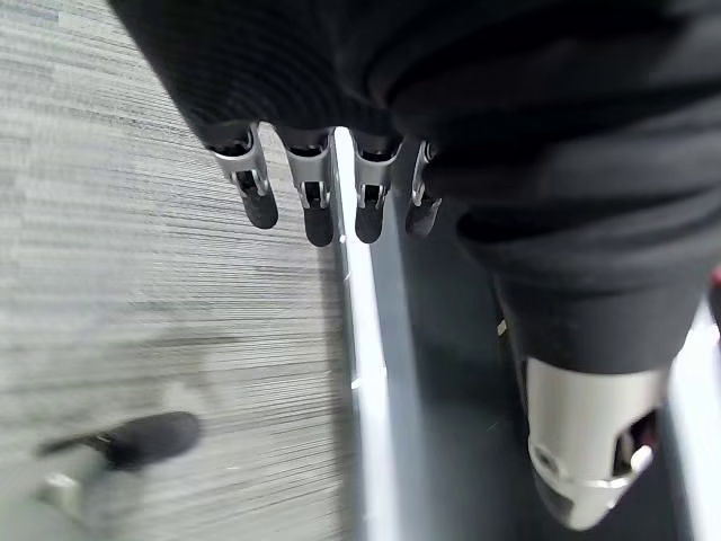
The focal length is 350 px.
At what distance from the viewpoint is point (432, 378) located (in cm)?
53.9

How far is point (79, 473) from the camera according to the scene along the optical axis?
0.41 m

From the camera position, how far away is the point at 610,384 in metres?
0.07

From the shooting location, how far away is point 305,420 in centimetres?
55.0

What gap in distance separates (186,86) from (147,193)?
545 mm

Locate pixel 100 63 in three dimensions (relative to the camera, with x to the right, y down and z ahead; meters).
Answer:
(-0.411, -0.350, 0.540)

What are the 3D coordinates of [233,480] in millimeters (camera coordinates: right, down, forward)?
(-186, 262, 489)

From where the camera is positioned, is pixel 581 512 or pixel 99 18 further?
pixel 99 18

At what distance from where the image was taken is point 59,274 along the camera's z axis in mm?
446

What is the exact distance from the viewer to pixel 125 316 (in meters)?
0.47

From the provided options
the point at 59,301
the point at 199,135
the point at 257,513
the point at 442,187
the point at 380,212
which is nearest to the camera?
the point at 442,187

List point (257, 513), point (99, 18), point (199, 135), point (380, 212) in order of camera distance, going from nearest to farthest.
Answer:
point (199, 135) → point (380, 212) → point (257, 513) → point (99, 18)

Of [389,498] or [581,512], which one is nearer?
[581,512]

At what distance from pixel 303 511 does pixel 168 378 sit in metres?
0.27

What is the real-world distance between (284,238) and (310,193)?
458 millimetres

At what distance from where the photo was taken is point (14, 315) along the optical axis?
0.42 metres

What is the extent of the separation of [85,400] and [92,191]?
280mm

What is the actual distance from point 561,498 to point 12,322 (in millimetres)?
570

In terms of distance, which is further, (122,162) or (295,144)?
(122,162)

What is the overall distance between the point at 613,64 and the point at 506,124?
13 mm

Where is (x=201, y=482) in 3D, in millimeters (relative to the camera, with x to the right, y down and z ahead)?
(-223, 256, 472)

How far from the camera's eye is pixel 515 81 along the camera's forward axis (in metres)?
0.04

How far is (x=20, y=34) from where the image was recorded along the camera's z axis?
49.4cm
